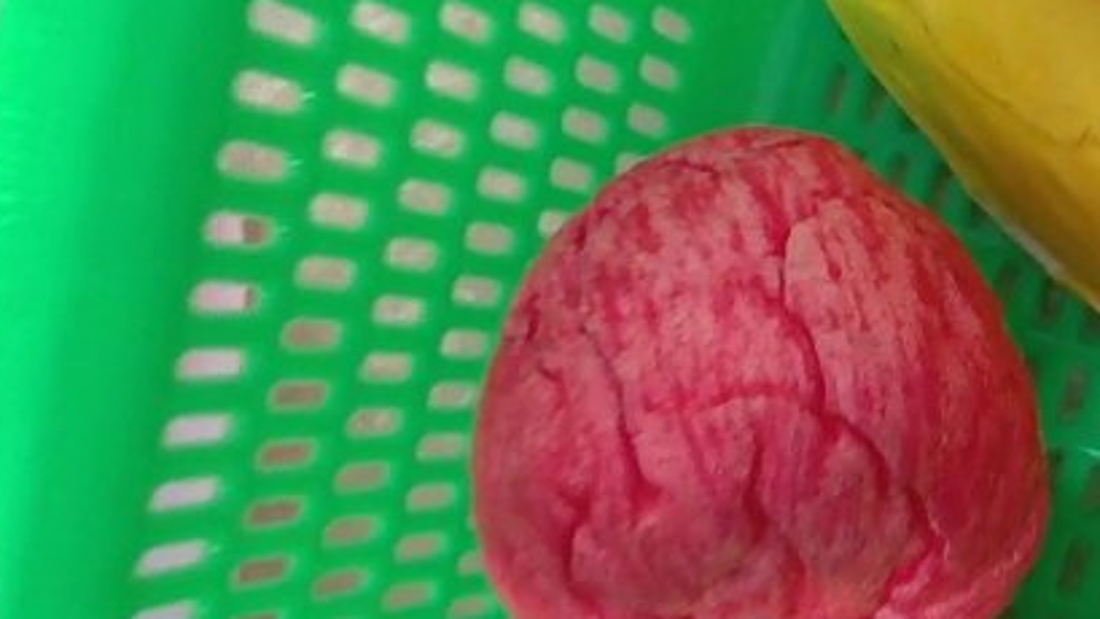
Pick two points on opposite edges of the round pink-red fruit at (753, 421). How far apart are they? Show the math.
Real size ≈ 6.0 cm
Opposite edges: (476, 497), (1019, 350)
Apparent size = √((1019 − 476)² + (497 − 350)²) = 563 px
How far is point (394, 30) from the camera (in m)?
0.118
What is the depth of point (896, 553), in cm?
10.4
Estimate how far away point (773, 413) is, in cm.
9.9
